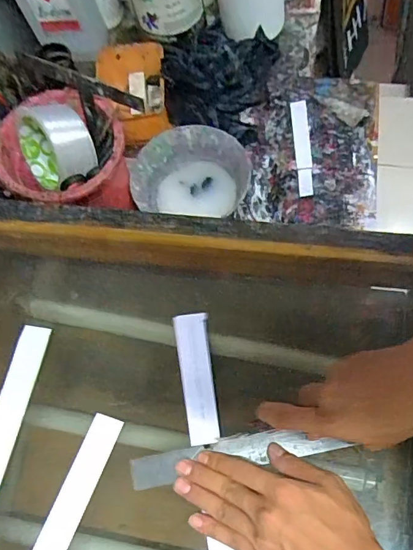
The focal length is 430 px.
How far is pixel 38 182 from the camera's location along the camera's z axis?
64.1 cm

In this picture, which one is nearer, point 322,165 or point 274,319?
point 274,319

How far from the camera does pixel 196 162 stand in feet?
2.270

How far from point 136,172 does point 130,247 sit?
0.177 meters

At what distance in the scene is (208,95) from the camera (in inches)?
29.54

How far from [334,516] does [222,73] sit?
65.6cm

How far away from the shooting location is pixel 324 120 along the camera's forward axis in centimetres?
72.3

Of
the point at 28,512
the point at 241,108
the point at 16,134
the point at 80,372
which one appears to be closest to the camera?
the point at 28,512

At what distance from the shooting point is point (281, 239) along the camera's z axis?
0.469m

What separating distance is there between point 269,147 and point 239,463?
20.26 inches

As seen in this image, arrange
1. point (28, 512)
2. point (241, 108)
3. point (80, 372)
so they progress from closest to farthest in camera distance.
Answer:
point (28, 512), point (80, 372), point (241, 108)

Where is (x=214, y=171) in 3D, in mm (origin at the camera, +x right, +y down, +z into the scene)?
(22, -132, 684)

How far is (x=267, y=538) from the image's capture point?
0.942ft

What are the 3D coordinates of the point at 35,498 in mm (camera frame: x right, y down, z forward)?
(-200, 267, 492)

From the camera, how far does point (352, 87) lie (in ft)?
2.419

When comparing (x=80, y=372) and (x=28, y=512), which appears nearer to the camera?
(x=28, y=512)

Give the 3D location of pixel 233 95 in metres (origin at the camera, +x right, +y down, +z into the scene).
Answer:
(0.055, -0.251, 0.752)

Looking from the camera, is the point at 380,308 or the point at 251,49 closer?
the point at 380,308

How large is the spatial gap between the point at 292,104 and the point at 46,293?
1.523ft

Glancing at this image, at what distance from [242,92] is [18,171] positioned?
1.136ft

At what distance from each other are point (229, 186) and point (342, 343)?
0.924ft

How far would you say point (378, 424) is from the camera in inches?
10.91

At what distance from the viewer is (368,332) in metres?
0.515
